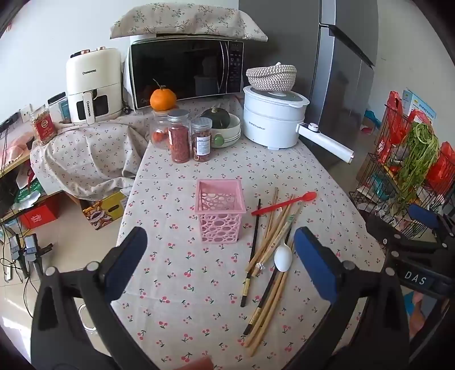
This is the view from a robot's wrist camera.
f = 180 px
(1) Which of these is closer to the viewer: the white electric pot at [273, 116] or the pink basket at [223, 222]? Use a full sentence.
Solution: Comparing how far the white electric pot at [273, 116] and the pink basket at [223, 222] are from the camera, the nearer is the pink basket.
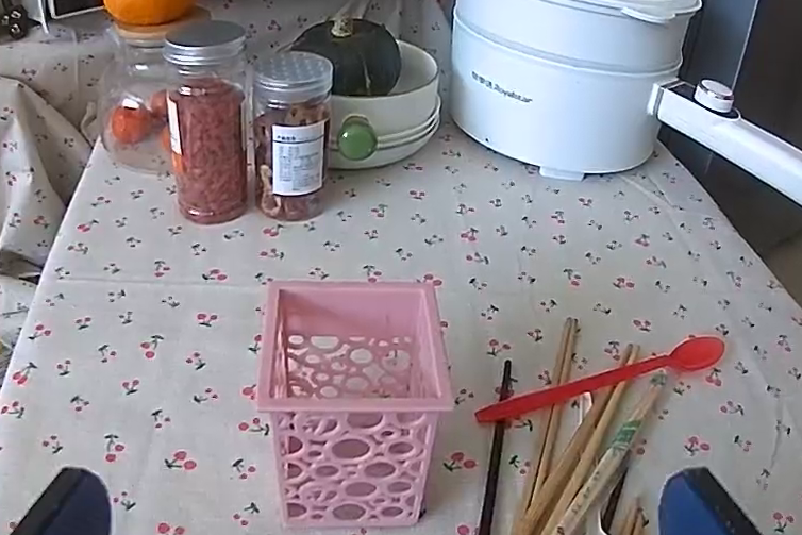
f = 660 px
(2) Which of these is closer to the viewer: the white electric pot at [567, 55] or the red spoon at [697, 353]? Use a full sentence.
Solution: Comparing how far the white electric pot at [567, 55] and the red spoon at [697, 353] are from the camera, the nearer is the red spoon.
